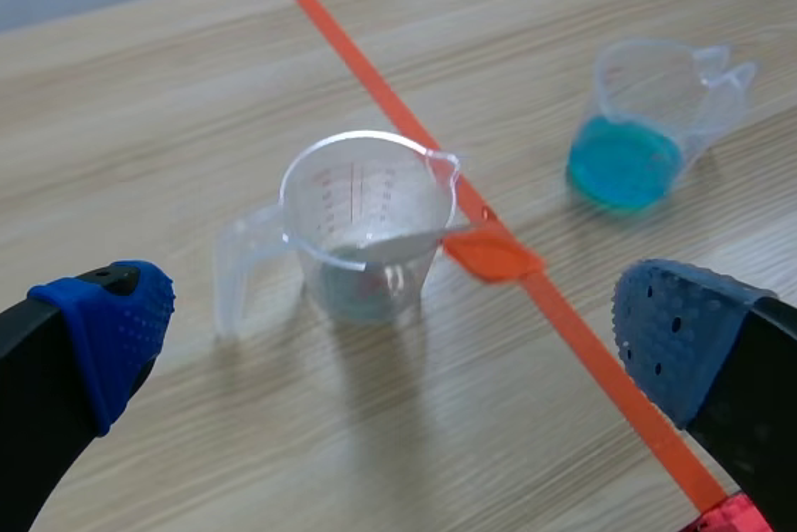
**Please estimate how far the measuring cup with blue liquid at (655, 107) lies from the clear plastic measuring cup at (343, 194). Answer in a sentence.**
I get 252 millimeters.

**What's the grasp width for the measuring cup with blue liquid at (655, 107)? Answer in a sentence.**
I'd put it at 79 millimeters.

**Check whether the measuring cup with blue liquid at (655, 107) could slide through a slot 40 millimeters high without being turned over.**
No.

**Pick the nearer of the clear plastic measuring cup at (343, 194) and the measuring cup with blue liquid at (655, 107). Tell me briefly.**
Going with the clear plastic measuring cup.

